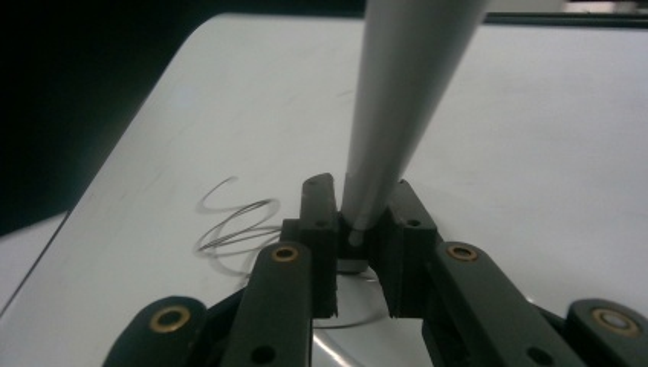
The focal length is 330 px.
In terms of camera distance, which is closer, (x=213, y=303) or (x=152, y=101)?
(x=213, y=303)

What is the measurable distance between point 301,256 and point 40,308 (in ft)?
0.73

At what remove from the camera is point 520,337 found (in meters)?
0.05

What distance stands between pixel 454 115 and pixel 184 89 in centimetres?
18.0

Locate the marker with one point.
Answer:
(398, 98)

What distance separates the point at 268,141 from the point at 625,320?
0.464ft

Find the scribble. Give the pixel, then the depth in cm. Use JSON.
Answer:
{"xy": [236, 230], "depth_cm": 15.1}

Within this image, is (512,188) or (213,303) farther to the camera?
(213,303)

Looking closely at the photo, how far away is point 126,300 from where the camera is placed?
16.7cm

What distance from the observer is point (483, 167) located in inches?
4.52

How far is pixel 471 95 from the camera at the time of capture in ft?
0.42

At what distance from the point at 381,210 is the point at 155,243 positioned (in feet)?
0.47

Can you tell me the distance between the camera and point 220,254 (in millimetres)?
149

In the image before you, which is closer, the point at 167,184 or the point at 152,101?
the point at 167,184

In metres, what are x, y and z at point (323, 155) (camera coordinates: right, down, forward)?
(0.000, -0.013, 0.145)

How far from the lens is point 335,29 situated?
0.575 feet

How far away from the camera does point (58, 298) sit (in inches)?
7.72

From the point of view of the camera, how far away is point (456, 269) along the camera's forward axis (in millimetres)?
64

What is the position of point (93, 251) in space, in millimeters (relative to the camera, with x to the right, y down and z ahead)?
(-138, 40, 198)
